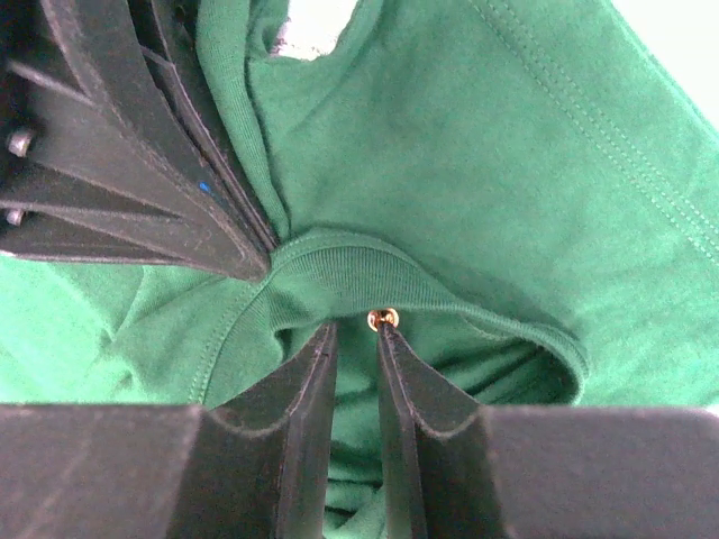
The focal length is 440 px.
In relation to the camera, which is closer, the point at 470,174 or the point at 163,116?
the point at 163,116

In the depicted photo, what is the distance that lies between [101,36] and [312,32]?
73mm

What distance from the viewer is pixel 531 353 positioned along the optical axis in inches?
6.38

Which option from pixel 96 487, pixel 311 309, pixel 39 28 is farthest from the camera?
pixel 311 309

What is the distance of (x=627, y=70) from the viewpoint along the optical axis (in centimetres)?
12.5

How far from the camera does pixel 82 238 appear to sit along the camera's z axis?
0.13 meters

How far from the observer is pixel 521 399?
16.4 cm

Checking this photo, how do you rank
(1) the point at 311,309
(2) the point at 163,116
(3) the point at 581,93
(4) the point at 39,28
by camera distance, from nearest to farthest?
(4) the point at 39,28
(2) the point at 163,116
(3) the point at 581,93
(1) the point at 311,309

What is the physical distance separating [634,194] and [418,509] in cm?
12.5

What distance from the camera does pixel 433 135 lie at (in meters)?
0.14

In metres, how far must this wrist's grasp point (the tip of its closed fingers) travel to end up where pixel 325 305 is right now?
0.01

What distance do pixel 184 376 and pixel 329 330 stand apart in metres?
0.07

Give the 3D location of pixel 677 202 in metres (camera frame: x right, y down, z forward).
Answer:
(0.100, -0.023, 0.138)

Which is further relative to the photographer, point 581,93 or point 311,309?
point 311,309

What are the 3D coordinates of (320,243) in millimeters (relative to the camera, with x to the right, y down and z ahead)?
(-13, -11, 153)

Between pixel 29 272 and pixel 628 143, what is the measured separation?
0.24 metres

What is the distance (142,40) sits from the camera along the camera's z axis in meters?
0.10

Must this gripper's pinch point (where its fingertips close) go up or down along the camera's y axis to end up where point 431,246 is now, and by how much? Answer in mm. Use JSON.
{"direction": "up", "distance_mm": 29}

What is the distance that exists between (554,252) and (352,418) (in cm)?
9.7

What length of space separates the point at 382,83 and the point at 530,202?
0.202 ft

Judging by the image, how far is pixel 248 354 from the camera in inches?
6.44

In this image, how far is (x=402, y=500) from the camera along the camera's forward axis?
0.07 metres

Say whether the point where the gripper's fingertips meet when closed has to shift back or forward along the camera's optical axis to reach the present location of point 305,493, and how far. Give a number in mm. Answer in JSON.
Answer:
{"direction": "back", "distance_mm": 76}

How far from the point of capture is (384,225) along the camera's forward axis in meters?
0.16

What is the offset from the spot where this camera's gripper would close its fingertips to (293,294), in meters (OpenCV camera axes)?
(-0.022, -0.012, 0.007)

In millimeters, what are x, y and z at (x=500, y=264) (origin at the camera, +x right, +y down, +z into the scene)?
(50, -4, 157)

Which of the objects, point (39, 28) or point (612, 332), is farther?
point (612, 332)
